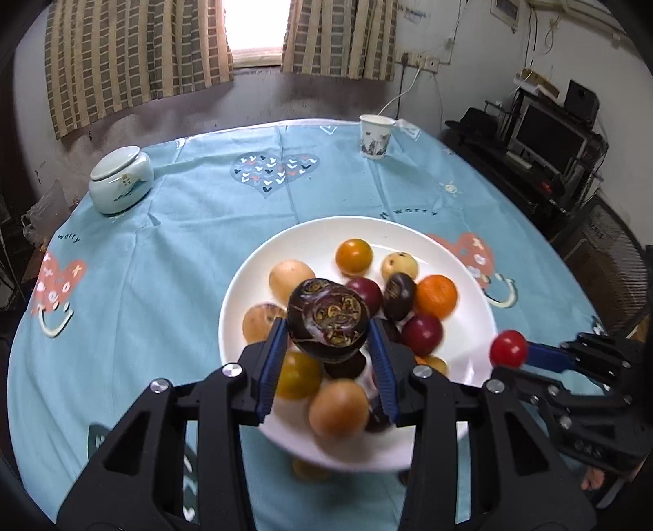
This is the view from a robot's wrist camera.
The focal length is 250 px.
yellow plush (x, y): not in view
